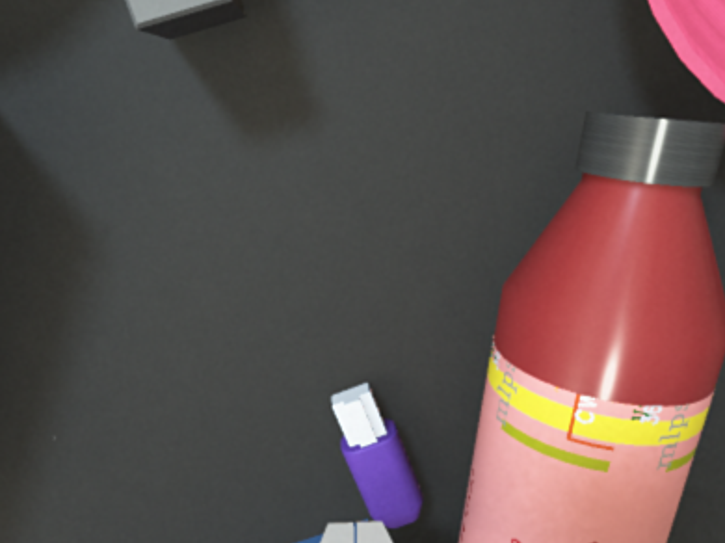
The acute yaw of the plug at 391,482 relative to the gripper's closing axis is 72°.
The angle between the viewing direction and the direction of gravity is 18°.
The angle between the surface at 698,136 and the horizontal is 7°.
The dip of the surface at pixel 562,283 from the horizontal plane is 62°.
